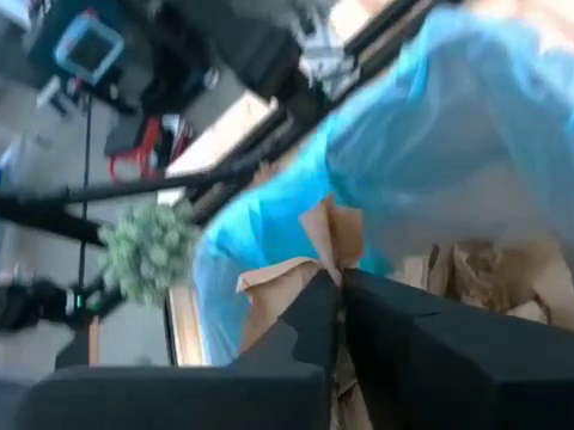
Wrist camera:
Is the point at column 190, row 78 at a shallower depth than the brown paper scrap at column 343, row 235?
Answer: no
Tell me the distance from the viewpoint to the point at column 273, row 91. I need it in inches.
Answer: 18.4 inches
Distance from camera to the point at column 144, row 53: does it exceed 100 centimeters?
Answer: yes
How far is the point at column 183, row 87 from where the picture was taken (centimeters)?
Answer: 254.2 centimeters
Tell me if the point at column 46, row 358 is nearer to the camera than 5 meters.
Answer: yes
